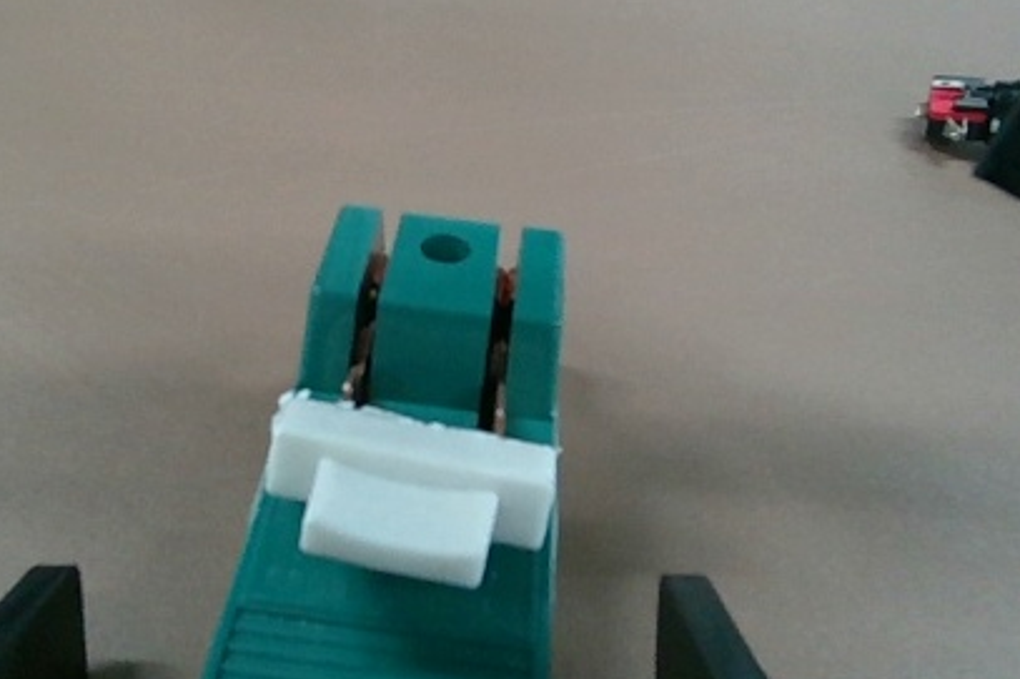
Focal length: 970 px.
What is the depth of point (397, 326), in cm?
15.5
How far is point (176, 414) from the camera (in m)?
0.197
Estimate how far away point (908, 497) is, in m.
0.192
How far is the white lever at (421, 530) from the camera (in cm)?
11.9
